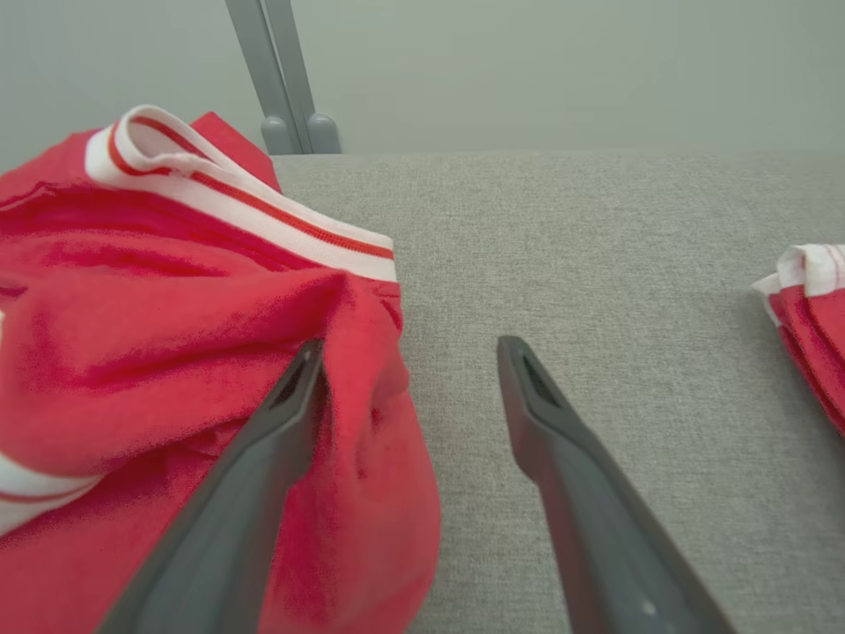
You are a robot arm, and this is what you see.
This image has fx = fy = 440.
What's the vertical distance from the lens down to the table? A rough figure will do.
16 cm
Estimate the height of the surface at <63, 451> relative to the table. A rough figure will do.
7 cm
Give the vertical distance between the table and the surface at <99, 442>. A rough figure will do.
7 cm
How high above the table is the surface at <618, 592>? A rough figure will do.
10 cm
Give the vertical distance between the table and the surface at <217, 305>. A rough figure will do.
8 cm
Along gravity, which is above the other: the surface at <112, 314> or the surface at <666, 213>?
The surface at <112, 314>
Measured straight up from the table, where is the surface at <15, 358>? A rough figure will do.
9 cm
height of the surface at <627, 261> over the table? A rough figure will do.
0 cm
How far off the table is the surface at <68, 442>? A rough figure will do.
7 cm
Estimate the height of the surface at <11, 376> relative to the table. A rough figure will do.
8 cm
